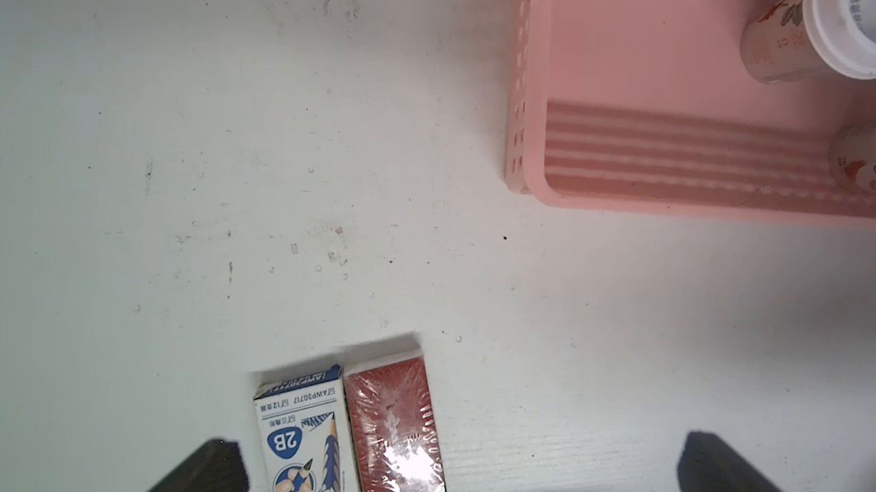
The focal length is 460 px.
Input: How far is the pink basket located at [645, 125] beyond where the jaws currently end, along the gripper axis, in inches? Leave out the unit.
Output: 9.5
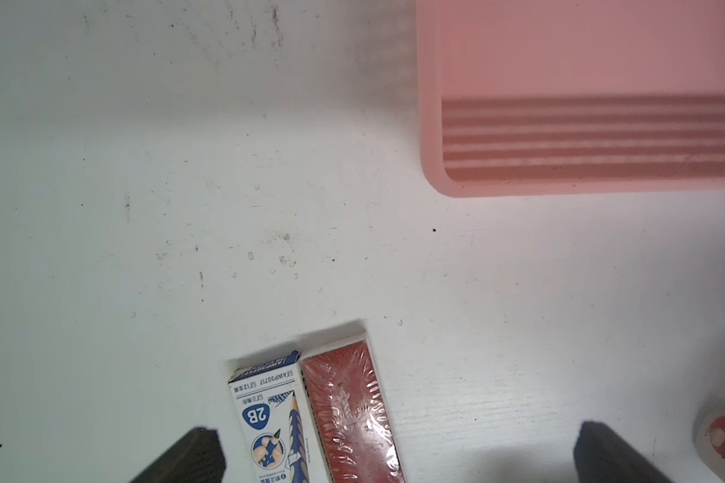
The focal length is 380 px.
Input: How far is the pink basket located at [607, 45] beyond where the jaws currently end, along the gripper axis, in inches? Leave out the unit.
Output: 9.1
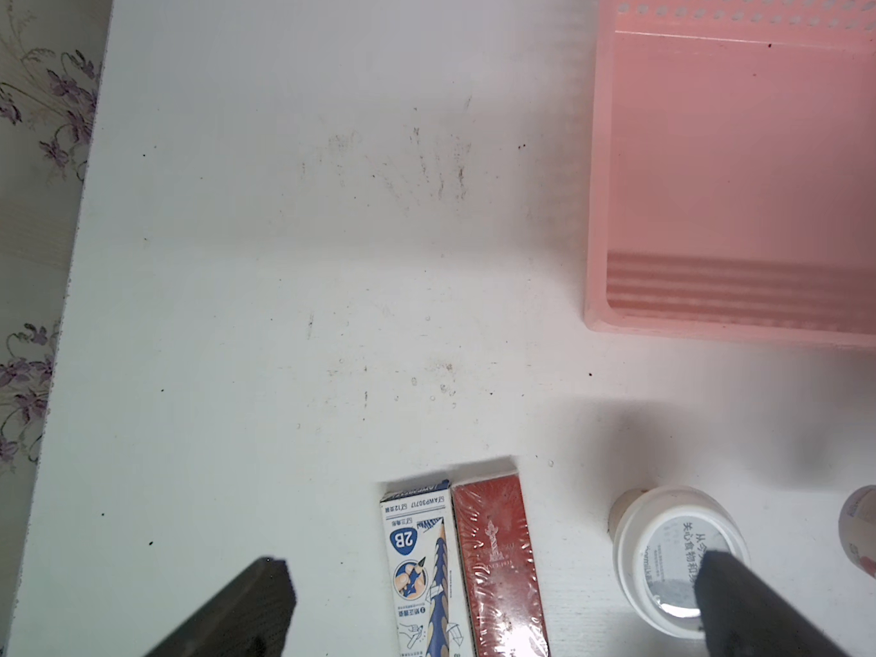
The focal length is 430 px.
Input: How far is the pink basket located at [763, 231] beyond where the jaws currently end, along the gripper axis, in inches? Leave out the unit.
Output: 10.4
